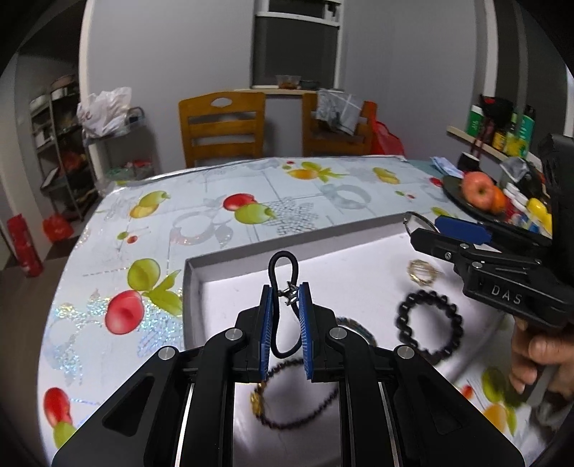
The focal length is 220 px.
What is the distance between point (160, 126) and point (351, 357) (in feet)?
4.11

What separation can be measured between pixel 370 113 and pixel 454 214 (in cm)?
89.7

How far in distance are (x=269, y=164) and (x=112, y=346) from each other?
430 mm

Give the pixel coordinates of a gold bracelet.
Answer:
[423, 273]

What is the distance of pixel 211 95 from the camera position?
0.84 m

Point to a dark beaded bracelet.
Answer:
[298, 406]

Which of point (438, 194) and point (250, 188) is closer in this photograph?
point (250, 188)

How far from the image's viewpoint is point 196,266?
19.6 cm

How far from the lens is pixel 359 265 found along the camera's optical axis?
9.46 inches

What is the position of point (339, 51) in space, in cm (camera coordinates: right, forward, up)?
(31.0, 94.8, 111.1)

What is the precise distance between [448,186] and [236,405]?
56.4 cm

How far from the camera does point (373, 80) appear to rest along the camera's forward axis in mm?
1054

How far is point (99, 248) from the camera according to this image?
0.24 m

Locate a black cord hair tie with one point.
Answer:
(278,273)

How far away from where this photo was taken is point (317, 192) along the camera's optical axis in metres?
0.37

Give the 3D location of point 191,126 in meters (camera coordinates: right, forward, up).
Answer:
(-0.458, 0.893, 0.530)

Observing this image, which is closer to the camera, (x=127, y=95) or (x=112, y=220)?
(x=112, y=220)

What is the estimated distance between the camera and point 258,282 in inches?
8.55

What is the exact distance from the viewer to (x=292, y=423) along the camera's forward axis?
114mm

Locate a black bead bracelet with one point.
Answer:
(429, 327)

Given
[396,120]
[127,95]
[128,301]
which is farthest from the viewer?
[396,120]

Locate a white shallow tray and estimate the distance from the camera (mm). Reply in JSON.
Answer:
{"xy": [251, 253], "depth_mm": 213}
